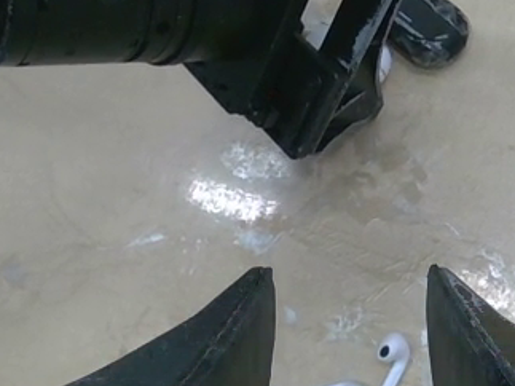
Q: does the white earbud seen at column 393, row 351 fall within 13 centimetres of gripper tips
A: No
